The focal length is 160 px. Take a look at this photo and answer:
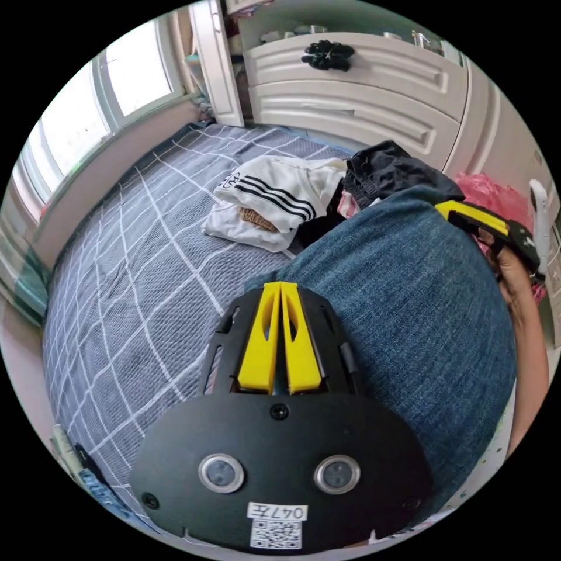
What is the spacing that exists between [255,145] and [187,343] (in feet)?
2.54

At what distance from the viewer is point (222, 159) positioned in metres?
0.53

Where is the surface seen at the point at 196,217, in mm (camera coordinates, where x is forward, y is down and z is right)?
(398, -191, -248)

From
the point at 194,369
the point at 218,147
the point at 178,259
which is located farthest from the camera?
the point at 218,147

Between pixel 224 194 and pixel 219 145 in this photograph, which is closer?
pixel 224 194

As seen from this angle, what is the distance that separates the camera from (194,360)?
9.79 inches

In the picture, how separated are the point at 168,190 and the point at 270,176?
51.8 cm

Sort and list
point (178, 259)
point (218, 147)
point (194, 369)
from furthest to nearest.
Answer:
point (218, 147)
point (178, 259)
point (194, 369)

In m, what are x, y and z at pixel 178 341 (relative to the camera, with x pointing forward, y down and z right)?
(0.264, 0.107, -0.202)

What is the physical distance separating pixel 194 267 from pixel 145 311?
0.16 metres

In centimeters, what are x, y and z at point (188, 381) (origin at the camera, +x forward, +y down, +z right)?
(23.3, 17.0, -17.1)

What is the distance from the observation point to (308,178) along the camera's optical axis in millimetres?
285

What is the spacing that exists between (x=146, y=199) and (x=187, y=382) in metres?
0.74

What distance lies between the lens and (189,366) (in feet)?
0.80

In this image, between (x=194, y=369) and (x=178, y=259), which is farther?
(x=178, y=259)

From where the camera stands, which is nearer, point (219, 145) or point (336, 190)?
point (336, 190)

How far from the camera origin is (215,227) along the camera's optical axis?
1.122 ft

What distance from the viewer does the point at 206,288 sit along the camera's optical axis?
0.30m

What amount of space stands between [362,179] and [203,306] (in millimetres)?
382

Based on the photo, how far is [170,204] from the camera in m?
0.45

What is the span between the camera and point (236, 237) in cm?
33.3

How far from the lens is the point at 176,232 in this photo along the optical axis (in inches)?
14.96

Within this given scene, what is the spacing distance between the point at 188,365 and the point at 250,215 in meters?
0.31
